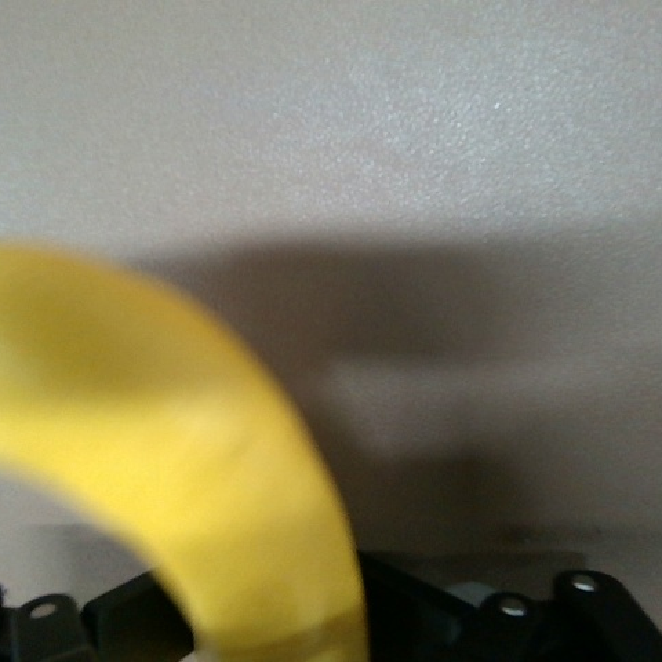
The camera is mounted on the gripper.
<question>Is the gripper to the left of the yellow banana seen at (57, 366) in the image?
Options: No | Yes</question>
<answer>No</answer>
